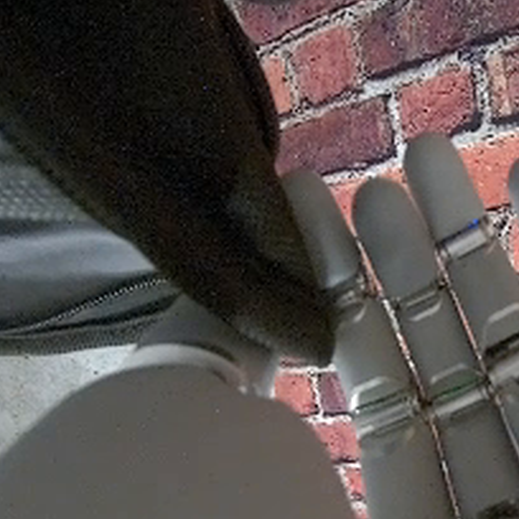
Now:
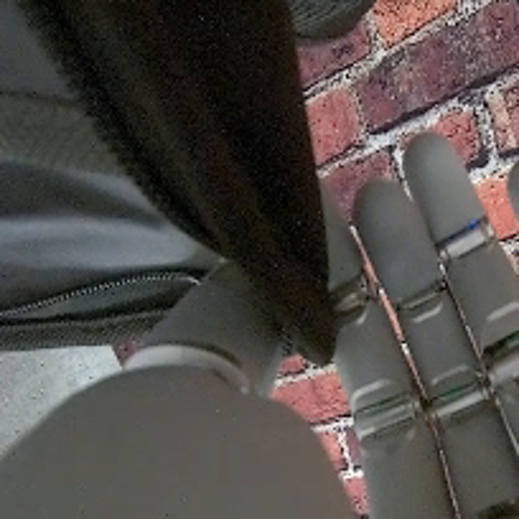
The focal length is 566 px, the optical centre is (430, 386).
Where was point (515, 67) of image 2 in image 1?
[518, 29]
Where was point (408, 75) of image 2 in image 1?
[410, 21]
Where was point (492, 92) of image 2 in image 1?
[492, 53]
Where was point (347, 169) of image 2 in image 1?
[342, 112]
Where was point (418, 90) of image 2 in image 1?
[419, 39]
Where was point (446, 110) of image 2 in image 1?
[444, 65]
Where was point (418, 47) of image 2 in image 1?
out of view
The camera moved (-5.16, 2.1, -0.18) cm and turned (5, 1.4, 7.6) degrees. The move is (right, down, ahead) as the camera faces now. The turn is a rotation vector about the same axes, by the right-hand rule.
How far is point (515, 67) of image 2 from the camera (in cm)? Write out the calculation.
Same point in image 1: (518, 29)
Lens distortion: small, but non-square pixels can throw off triangulation
Estimated depth ~ 54.4 cm
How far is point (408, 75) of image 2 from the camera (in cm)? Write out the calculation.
Same point in image 1: (410, 21)
Lens distortion: small, but non-square pixels can throw off triangulation
Estimated depth ~ 58.9 cm
